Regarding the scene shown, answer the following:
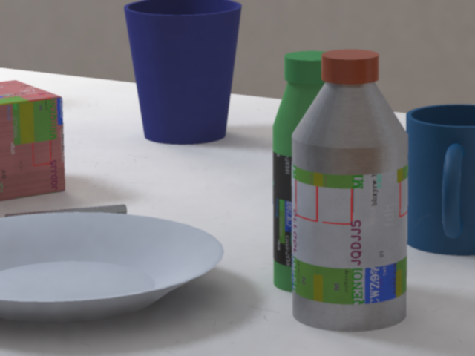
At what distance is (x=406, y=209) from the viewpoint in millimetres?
1033

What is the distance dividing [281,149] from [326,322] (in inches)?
4.23

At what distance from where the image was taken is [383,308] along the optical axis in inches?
40.49

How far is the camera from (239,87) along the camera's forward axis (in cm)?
412.7

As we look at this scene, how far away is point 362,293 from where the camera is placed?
102.2 cm

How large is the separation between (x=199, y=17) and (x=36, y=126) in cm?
18.0

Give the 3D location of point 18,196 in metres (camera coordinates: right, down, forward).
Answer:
(-0.146, 0.013, 1.305)

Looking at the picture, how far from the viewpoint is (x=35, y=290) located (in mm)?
1090

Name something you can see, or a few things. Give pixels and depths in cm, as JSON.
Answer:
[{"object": "mug", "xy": [441, 179], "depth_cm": 115.5}, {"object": "bottle", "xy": [349, 202], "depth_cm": 101.0}]

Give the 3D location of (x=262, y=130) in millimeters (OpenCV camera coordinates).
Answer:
(19, -36, 1500)

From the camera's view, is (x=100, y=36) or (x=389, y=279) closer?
(x=389, y=279)

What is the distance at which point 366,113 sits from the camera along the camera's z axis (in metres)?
1.010

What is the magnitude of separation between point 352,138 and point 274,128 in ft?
0.290

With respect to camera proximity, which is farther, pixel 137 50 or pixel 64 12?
pixel 64 12

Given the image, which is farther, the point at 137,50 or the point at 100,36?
the point at 100,36

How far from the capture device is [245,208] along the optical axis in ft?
4.180

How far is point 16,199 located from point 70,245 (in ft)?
0.511

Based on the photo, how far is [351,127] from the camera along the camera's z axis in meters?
1.006
